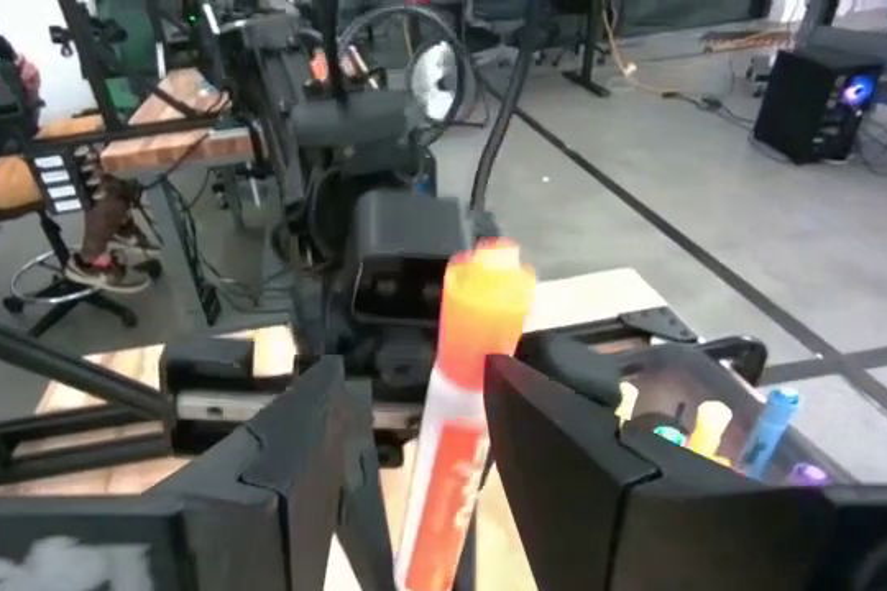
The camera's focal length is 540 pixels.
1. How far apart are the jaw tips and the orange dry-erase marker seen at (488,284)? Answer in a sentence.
The straight-line distance between the gripper tips and the orange dry-erase marker seen at (488,284) is 0.9in.
